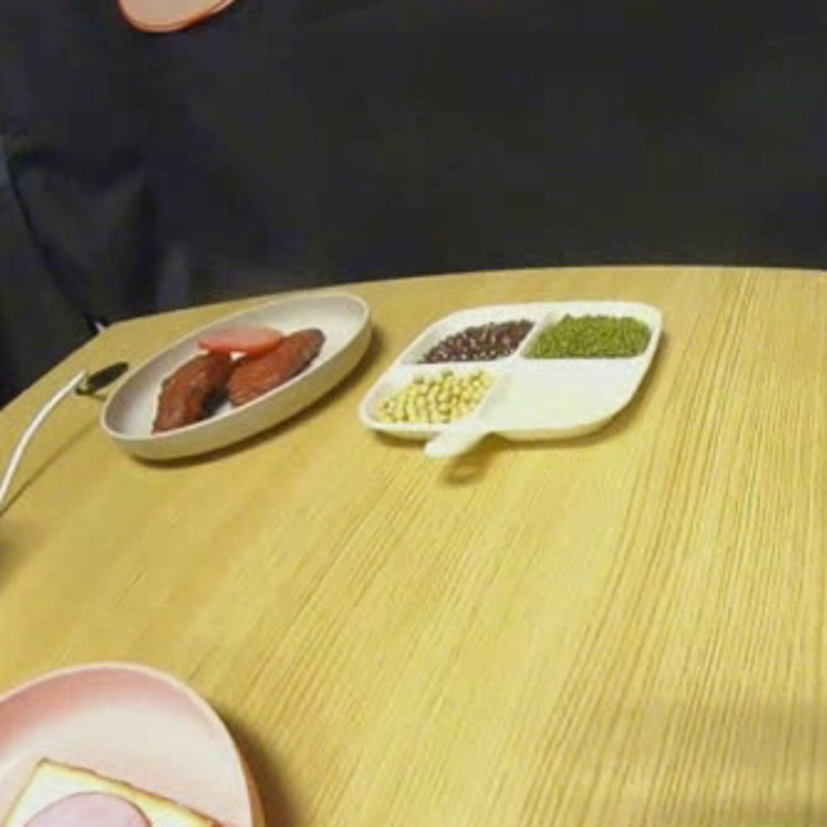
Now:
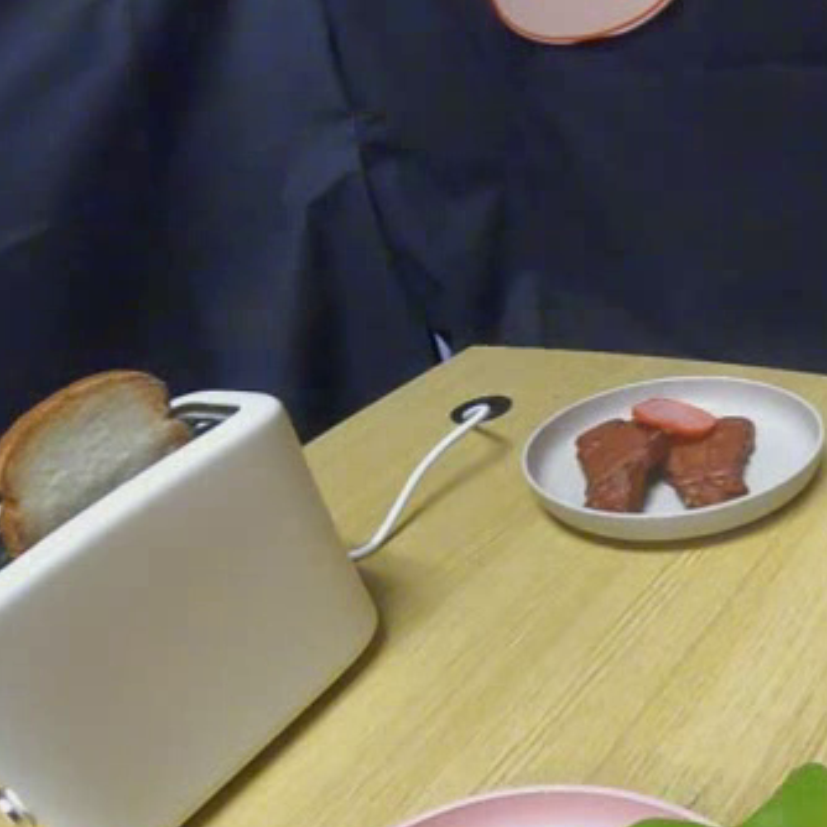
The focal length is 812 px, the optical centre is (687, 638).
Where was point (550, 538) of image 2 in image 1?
[127, 472]
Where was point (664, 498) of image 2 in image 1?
[220, 414]
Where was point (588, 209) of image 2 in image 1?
[202, 171]
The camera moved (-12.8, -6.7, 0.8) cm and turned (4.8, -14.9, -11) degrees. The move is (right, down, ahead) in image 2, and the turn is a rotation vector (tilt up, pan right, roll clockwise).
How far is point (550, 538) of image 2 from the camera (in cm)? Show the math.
Same point in image 1: (127, 472)
Lens distortion: too large to triangulate
Estimated depth: about 50.2 cm
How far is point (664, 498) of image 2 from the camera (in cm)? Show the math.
Same point in image 1: (220, 414)
Lens distortion: too large to triangulate
Estimated depth: about 50.9 cm
